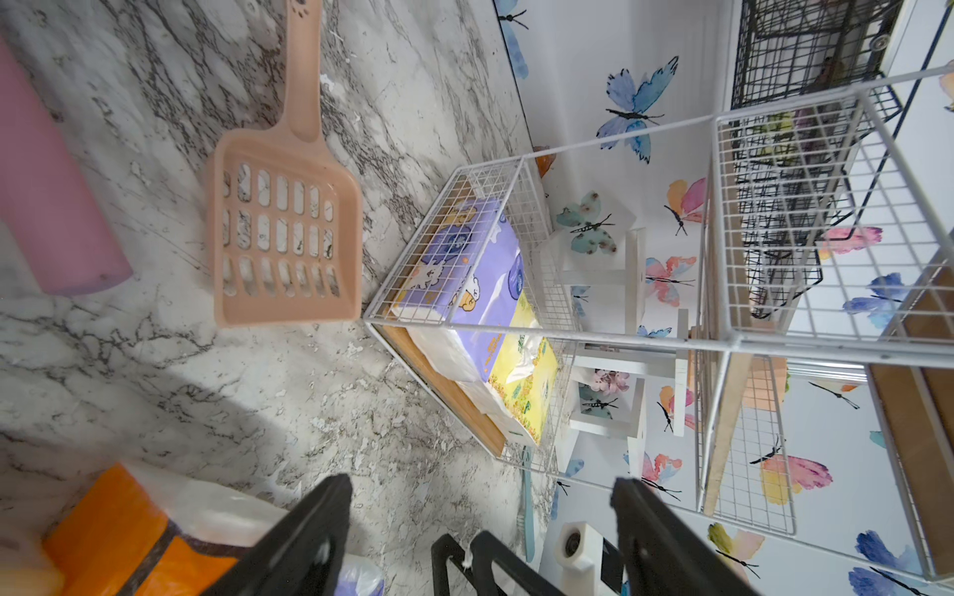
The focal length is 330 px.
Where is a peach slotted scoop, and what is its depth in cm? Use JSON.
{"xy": [283, 195], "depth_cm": 20.7}
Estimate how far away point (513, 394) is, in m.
0.368
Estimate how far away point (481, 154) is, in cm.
40.7
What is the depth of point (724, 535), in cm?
63.3
